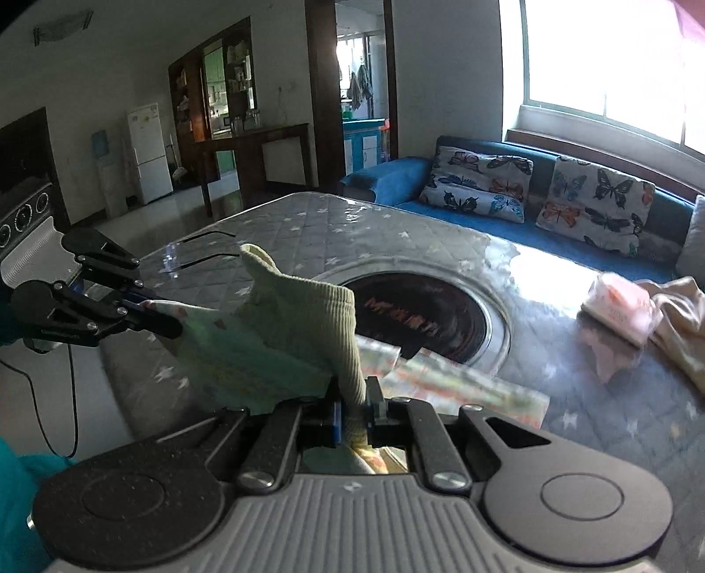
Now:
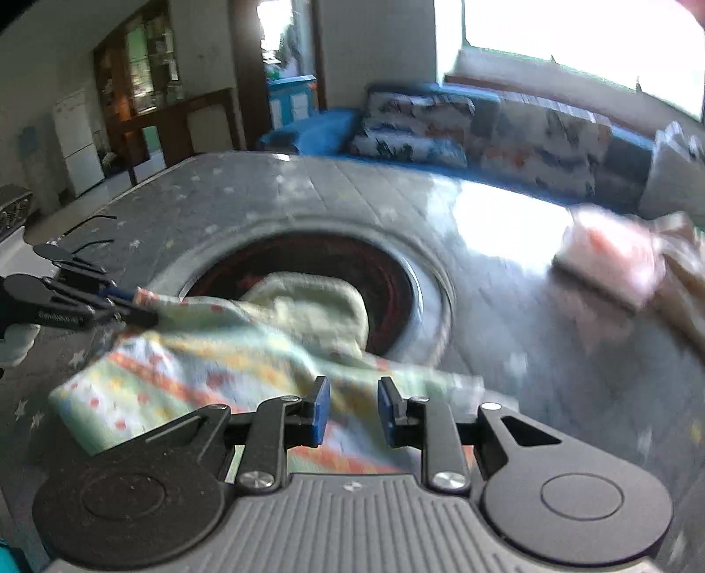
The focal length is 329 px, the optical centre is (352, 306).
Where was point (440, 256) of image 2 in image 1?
[503, 299]
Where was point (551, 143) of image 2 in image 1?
[600, 202]
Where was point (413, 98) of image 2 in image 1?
[479, 154]
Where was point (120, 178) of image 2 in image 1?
[189, 193]
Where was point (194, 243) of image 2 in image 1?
[320, 269]
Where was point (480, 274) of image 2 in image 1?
[530, 313]
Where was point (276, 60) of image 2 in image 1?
[348, 98]
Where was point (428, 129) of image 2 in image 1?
[491, 184]
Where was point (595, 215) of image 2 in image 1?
[615, 276]
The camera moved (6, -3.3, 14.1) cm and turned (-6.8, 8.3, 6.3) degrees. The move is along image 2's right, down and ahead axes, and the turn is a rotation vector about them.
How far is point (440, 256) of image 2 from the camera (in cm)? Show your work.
Match in image 1: (503, 299)
Lens distortion: too large to triangulate
Estimated depth ≈ 33.1 cm
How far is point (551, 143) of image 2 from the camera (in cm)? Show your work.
Match in image 1: (600, 202)
Lens distortion: too large to triangulate
Estimated depth ≈ 123.4 cm
